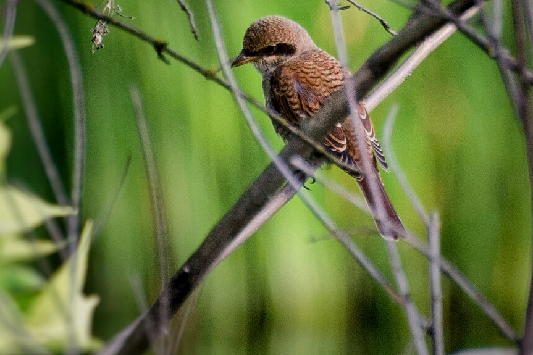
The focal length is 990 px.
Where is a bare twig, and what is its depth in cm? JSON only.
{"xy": [76, 116], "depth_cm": 59.4}
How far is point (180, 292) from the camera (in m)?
0.701
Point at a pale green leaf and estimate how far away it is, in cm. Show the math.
Position in the image: (65, 305)
Edges: (55, 350), (89, 221)
Apparent span = sqrt((89 - 55)**2 + (350 - 221)**2) = 133 px
Actual span ~ 7.5 cm
Depth = focal length * actual span / apparent span = 990 * 7.5 / 133 = 55.8 cm
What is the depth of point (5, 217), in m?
0.555
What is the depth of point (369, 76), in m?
0.643
